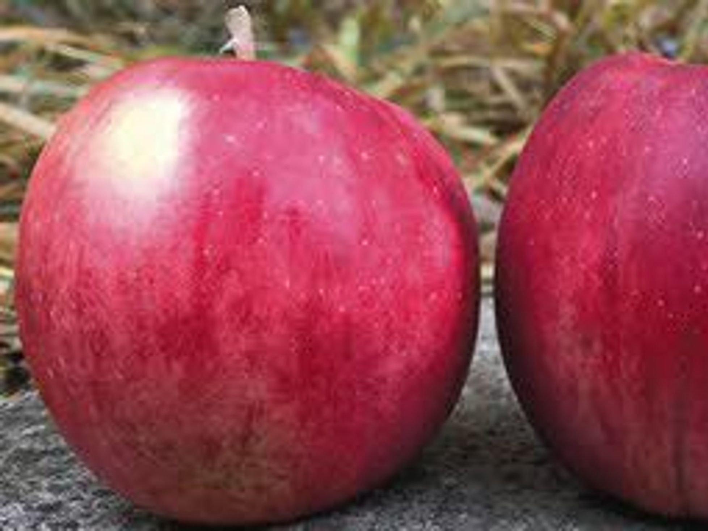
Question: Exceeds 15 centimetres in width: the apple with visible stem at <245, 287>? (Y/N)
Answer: N

